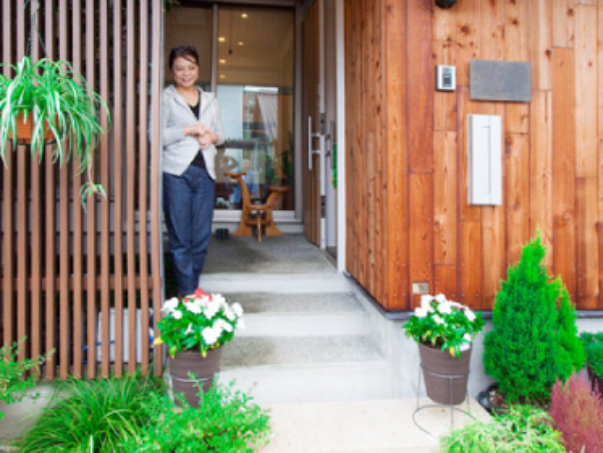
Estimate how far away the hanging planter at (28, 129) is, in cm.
233.2
